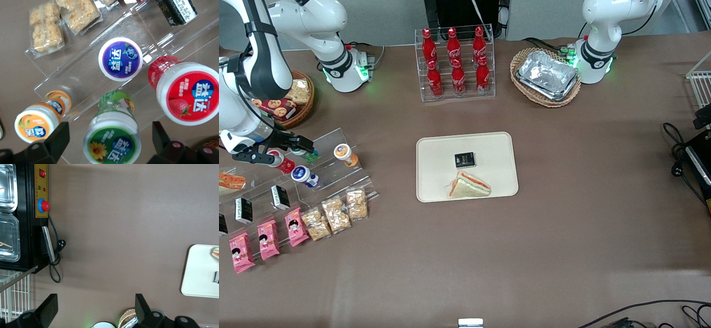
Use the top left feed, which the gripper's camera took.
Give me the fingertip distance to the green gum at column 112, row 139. 0.025 meters
